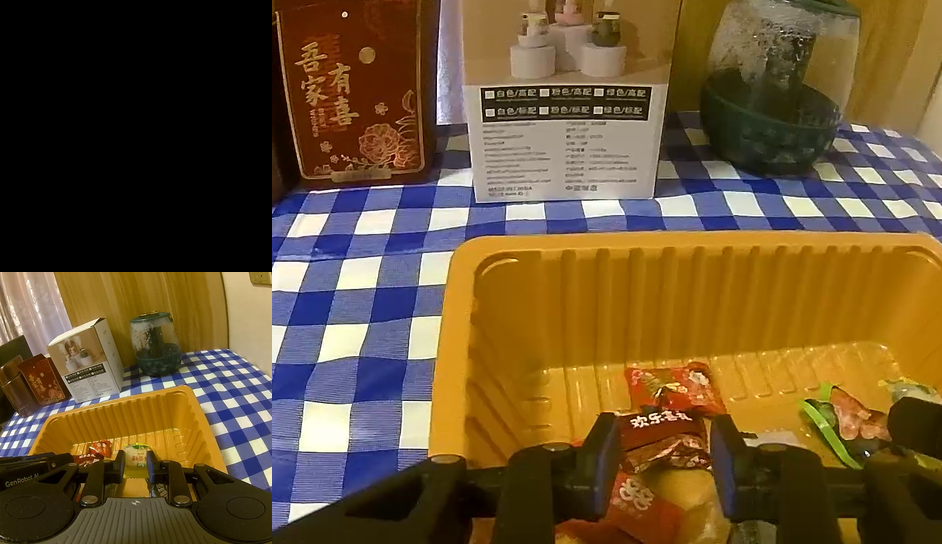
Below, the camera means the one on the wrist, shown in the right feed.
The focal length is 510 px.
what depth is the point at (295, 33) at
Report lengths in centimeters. Depth: 27.3 cm.
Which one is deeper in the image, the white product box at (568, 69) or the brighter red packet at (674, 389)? Looks like the white product box.
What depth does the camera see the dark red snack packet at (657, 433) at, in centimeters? Somewhere near 21.2 cm.
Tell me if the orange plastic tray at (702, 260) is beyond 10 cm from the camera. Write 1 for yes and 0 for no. 1
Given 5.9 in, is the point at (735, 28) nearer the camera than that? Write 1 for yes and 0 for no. 0
